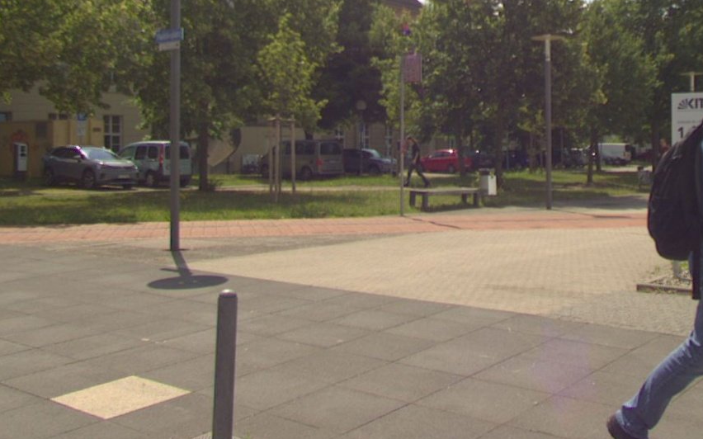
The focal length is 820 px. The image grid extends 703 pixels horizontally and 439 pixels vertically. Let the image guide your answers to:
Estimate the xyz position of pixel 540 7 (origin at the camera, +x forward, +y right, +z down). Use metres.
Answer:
(23.15, 5.49, -5.98)

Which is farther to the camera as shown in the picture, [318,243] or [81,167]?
[81,167]

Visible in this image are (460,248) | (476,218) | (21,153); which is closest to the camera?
(460,248)

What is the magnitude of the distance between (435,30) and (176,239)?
13.6 m

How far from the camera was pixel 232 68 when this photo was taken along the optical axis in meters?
21.6

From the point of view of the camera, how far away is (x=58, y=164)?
109 ft

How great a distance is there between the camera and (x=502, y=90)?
83.7ft

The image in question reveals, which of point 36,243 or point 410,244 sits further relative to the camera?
point 36,243

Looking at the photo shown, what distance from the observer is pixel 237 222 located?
15486 millimetres

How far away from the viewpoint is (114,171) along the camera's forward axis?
3180 centimetres

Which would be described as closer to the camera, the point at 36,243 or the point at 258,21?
the point at 36,243

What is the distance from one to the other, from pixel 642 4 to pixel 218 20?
21114 millimetres

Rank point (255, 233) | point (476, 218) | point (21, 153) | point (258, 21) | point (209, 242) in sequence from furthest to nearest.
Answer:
point (21, 153)
point (258, 21)
point (476, 218)
point (255, 233)
point (209, 242)

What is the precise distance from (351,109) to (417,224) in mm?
30522

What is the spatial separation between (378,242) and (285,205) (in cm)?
681

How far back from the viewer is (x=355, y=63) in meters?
41.4

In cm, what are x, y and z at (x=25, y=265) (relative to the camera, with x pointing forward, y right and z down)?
(1020, -381, 49)

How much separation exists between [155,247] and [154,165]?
22616mm

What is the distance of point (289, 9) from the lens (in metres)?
22.7

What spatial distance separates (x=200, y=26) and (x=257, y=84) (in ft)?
7.06

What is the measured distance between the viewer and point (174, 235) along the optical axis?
13.3 m

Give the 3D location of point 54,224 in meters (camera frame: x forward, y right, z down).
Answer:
(15.56, -5.34, 0.04)

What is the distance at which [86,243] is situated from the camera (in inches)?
487
